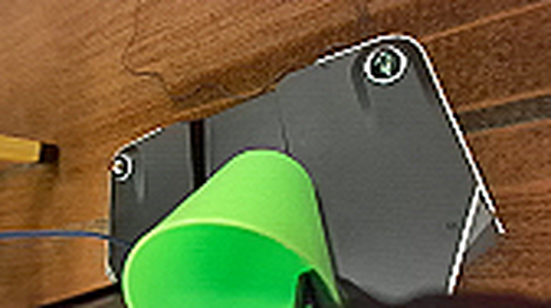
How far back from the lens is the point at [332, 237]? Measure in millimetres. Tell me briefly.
Along the camera's viewing axis, the point at [332, 237] is 400 mm out.

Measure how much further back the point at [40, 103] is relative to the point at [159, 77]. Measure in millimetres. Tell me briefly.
The point at [40, 103] sits deeper in the scene than the point at [159, 77], by 276 mm.

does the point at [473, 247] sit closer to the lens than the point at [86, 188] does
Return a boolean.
true

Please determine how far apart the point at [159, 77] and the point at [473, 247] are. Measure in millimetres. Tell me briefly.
The straight-line distance between the point at [159, 77] and the point at [473, 247] is 963 mm.

